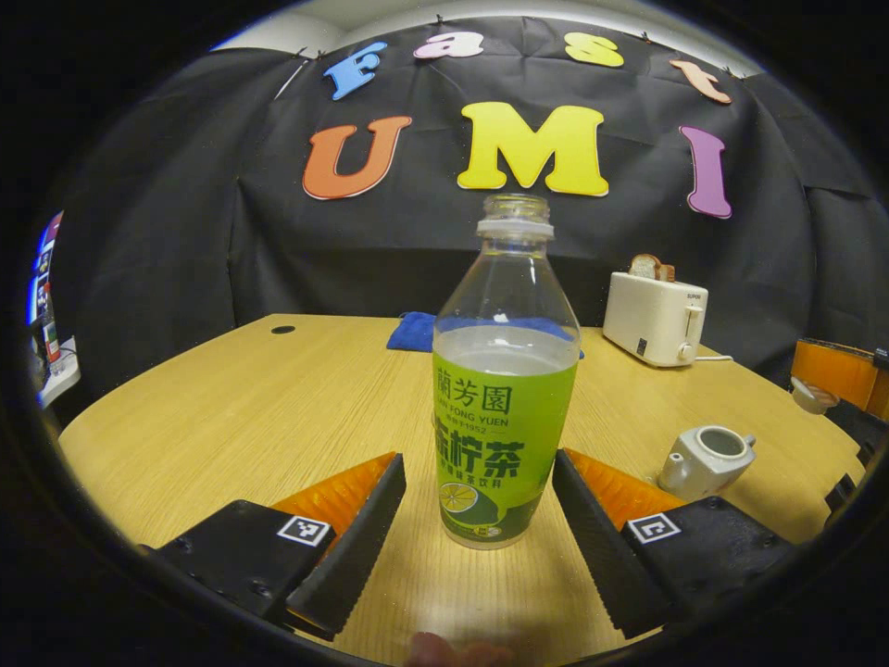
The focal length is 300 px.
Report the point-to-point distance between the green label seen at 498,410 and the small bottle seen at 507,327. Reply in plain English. I get 0.033 m.
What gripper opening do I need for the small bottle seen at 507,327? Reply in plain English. Somewhere near 0.052 m.
